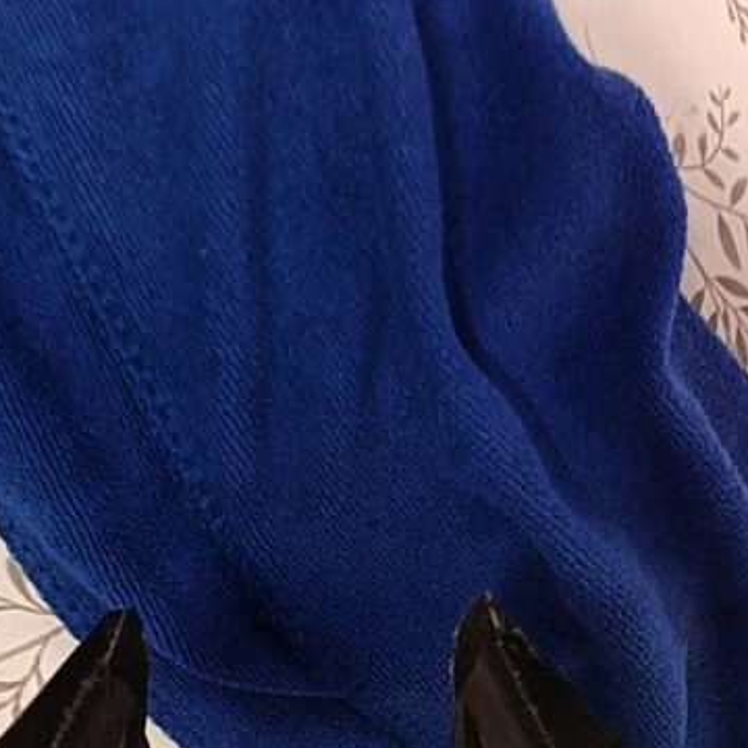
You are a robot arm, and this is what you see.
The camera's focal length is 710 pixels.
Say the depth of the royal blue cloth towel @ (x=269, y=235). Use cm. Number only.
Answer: 11.9
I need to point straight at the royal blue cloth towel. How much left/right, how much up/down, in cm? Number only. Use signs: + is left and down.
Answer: (0.5, -4.3)
